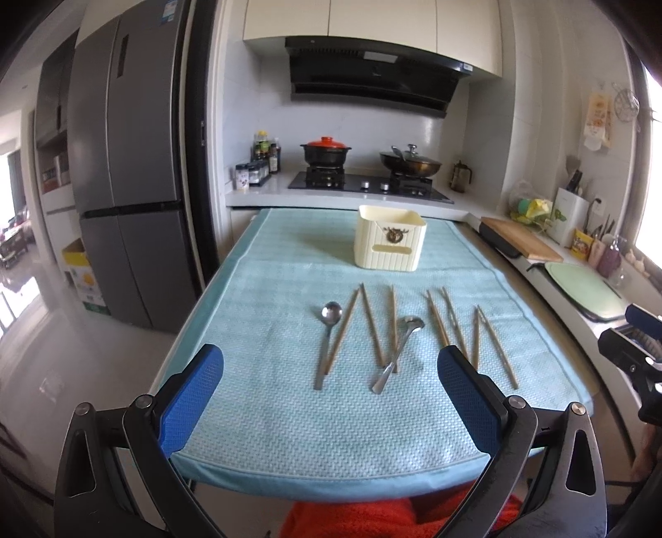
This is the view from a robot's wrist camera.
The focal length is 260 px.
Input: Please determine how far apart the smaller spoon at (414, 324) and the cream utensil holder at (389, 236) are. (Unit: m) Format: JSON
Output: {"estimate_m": 0.221}
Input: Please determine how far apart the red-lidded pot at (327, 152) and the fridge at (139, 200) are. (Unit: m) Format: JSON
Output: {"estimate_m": 0.905}
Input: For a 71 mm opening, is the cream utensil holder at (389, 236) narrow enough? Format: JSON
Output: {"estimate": false}
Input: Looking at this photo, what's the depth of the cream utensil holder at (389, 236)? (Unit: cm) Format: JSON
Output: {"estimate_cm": 57.9}
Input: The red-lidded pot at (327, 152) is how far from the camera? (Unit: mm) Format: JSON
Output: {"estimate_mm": 1090}
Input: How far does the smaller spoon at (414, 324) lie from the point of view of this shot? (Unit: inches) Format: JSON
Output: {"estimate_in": 17.9}
